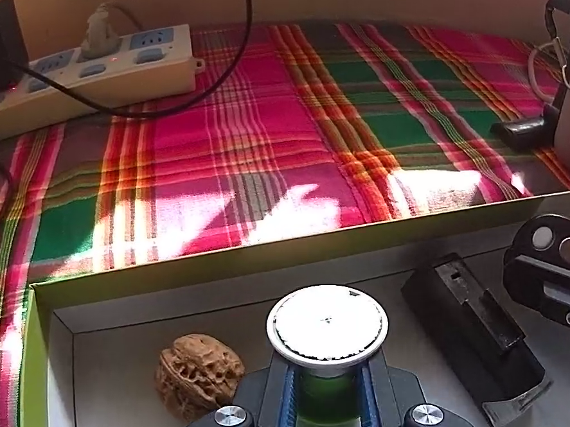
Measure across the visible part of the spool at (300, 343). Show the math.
Physical size ≈ 2.7 cm
Edges: (267, 331), (359, 364)
Apparent size = √((359 − 267)² + (364 − 331)²) = 98 px
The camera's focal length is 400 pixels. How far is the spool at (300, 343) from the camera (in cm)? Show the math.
Distance from the camera = focal length × physical size ÷ apparent size = 400 × 2.7 ÷ 98 = 11.0 cm
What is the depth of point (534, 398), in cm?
11.4
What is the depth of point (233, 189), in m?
0.187
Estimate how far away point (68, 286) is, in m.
0.108
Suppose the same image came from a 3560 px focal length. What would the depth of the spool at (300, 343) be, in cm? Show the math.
Distance from the camera = focal length × physical size ÷ apparent size = 3560 × 2.7 ÷ 98 = 98.1 cm
